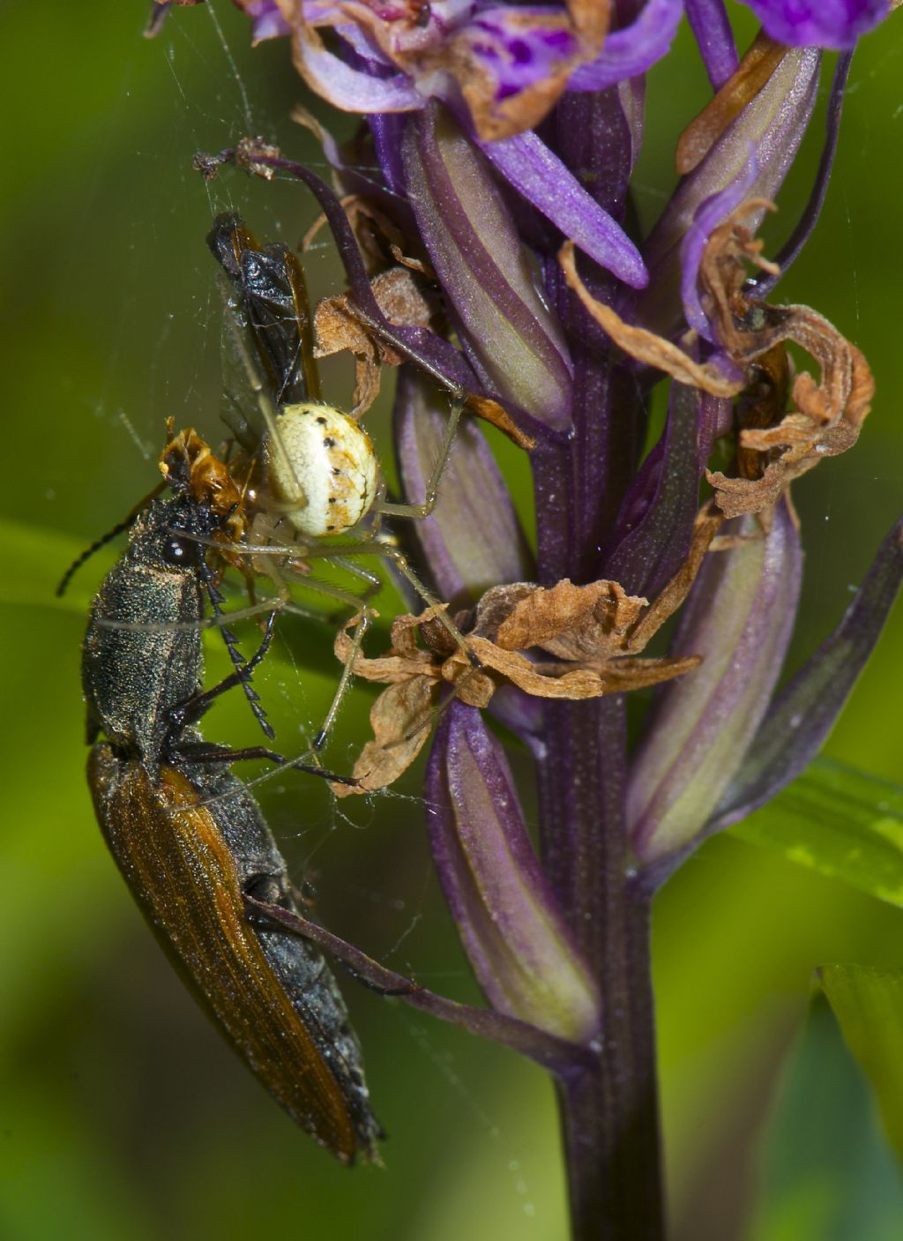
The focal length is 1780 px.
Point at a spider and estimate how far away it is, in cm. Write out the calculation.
Position in the image: (299, 452)
Opposite edges: (225, 217), (322, 746)
Size in pixels = sqrt((322 - 225)^2 + (746 - 217)^2) = 538 px
Physical size ≈ 1.1 cm
Depth = focal length * physical size / size in pixels = 1780 * 1.1 / 538 = 3.6 cm
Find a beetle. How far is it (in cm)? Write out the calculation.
Position in the image: (211, 830)
Opposite edges: (131, 523), (340, 1158)
Size in pixels = sqrt((340 - 131)^2 + (1158 - 523)^2) = 669 px
Physical size ≈ 1.6 cm
Depth = focal length * physical size / size in pixels = 1780 * 1.6 / 669 = 4.3 cm
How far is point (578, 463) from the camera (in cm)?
3.4
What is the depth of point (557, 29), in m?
0.03
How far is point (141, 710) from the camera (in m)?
0.04
